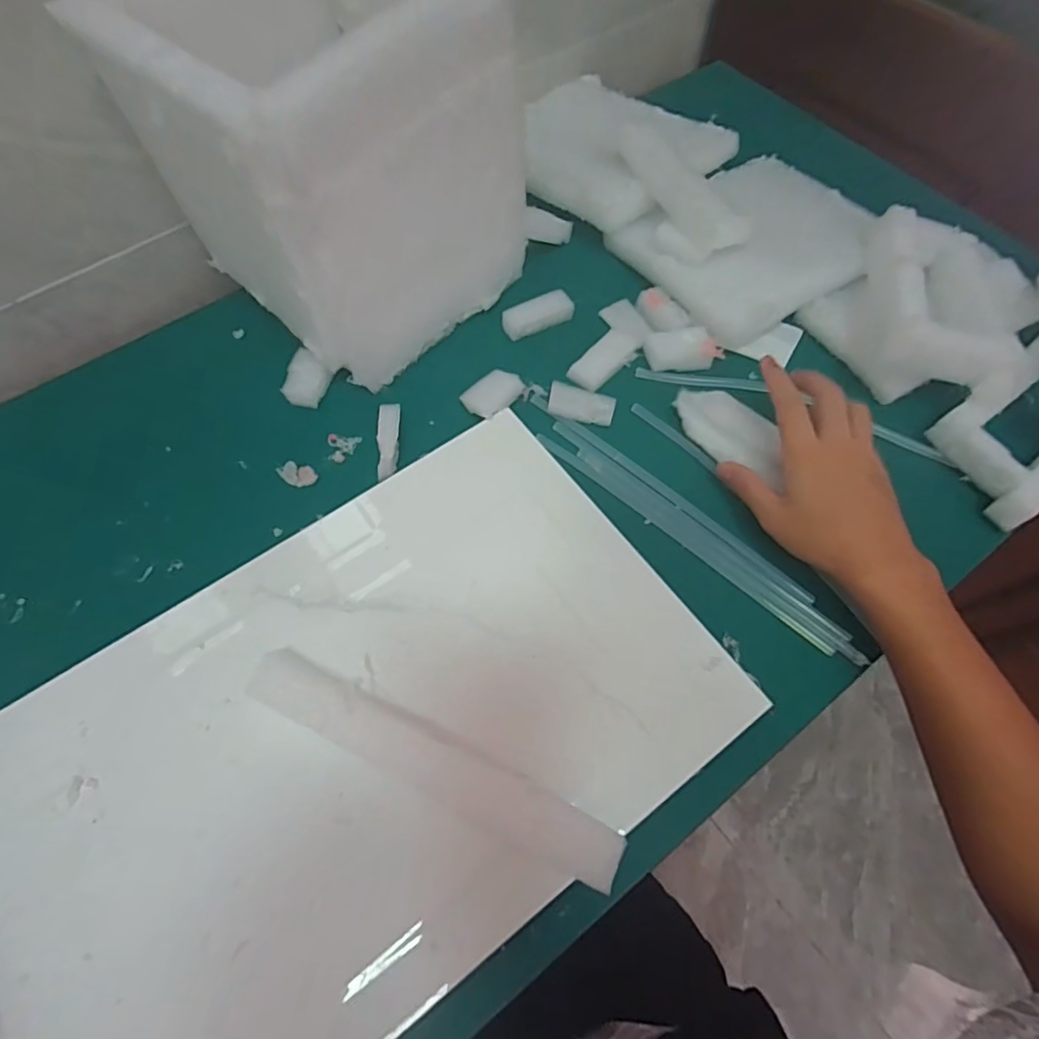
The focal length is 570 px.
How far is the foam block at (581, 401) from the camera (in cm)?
48.2
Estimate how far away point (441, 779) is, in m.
0.348
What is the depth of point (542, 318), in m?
0.511
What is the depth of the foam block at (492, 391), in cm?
48.5
